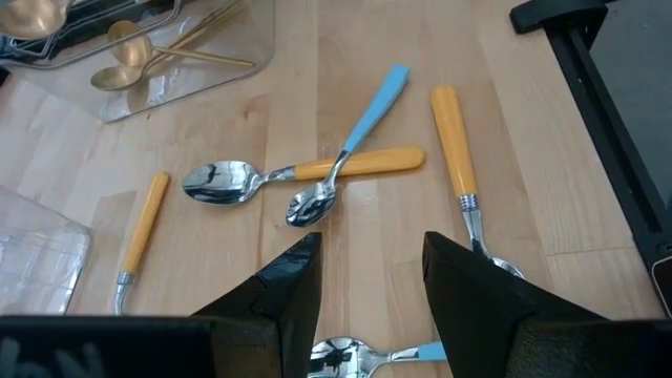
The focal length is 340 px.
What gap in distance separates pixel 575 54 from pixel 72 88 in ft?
1.529

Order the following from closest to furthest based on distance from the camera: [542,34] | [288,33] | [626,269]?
1. [626,269]
2. [542,34]
3. [288,33]

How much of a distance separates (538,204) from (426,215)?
6.6cm

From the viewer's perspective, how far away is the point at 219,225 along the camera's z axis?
0.905ft

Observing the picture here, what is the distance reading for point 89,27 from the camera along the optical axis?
50.2 centimetres

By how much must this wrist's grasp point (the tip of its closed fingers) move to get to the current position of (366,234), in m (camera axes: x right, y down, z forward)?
(0.009, 0.010, 0.122)

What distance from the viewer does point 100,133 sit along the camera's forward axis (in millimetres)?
392

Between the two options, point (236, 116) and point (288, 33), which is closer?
point (236, 116)

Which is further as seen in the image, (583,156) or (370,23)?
(370,23)

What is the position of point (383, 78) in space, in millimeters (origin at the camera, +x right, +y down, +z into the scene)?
(38, -97, 290)

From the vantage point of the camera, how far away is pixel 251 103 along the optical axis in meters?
0.330

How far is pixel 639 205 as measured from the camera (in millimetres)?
185

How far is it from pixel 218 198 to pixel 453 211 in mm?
177

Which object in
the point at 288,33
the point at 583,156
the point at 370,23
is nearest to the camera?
the point at 583,156

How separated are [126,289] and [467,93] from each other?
1.018 feet

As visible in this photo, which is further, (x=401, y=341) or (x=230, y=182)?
(x=230, y=182)

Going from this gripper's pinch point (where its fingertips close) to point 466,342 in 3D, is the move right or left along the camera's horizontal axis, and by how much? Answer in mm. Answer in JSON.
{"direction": "right", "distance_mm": 19}

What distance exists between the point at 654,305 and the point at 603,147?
9.2cm

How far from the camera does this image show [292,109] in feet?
1.007

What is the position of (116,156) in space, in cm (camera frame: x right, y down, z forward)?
(-24.0, -3.8, 36.3)

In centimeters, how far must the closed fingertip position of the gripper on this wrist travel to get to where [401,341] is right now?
11.2

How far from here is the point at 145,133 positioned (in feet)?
1.193

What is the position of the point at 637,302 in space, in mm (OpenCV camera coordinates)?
(150, 55, 168)

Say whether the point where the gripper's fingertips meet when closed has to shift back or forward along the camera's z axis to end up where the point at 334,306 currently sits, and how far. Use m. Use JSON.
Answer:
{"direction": "forward", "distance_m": 0.107}

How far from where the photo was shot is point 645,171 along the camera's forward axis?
0.624ft

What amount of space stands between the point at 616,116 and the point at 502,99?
6.8 centimetres

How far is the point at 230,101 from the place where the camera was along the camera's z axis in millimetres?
341
